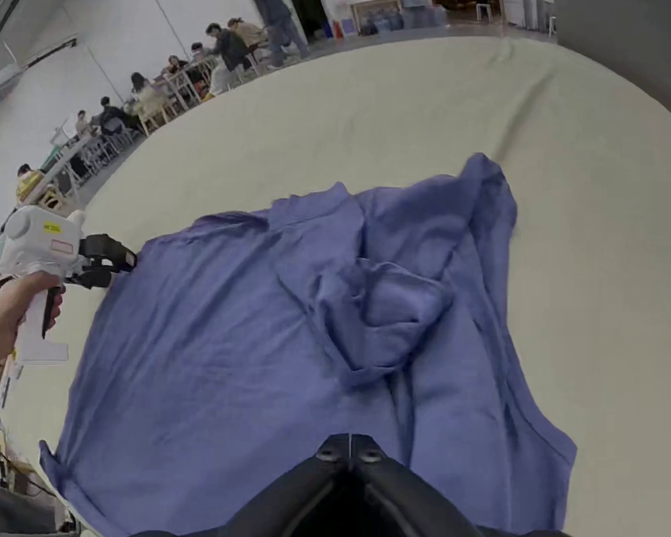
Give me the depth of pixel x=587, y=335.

0.148 m

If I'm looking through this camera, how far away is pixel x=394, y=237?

0.232 m

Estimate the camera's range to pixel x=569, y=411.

0.124 m

